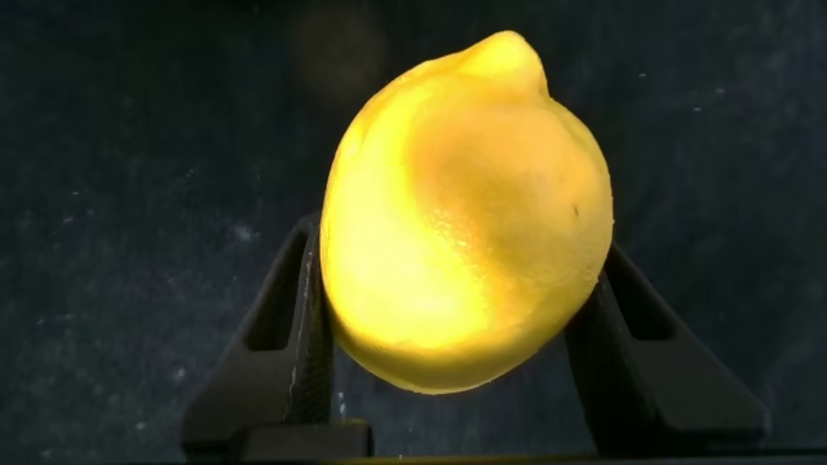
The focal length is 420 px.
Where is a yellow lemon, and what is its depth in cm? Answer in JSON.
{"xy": [467, 206], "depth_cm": 7.3}
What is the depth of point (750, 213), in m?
0.177
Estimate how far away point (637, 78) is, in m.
0.153
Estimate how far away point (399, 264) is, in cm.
7.8
